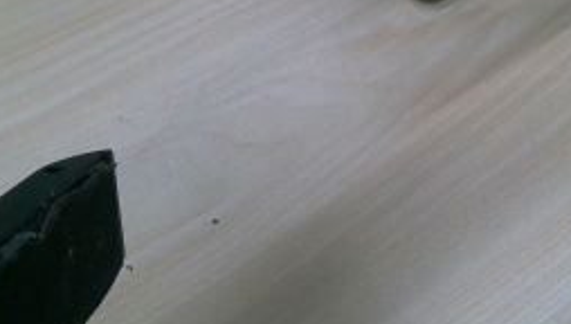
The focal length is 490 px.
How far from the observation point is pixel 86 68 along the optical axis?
0.592ft

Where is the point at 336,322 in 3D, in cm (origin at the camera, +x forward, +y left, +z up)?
(15.8, -1.6, -5.1)

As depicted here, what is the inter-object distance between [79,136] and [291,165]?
74mm

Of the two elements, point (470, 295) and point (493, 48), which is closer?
point (470, 295)

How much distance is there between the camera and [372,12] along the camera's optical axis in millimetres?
186

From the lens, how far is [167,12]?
0.611 ft

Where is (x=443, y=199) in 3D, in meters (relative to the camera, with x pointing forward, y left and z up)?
(0.168, -0.055, -0.013)

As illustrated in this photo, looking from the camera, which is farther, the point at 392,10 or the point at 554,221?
the point at 392,10

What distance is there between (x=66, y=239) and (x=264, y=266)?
92mm

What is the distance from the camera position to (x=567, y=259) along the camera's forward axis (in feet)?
0.531

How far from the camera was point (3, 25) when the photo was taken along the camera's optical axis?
0.185 m

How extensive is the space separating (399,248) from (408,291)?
0.014m

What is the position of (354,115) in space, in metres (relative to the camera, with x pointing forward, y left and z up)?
(0.176, -0.025, 0.017)

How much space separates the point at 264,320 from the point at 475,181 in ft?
0.284

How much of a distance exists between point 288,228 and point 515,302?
7.9 centimetres

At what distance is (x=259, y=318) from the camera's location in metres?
0.158

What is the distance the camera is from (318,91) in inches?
7.01

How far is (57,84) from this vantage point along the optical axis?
17.9 centimetres

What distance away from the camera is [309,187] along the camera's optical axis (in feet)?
0.554

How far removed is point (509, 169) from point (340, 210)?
0.063 m
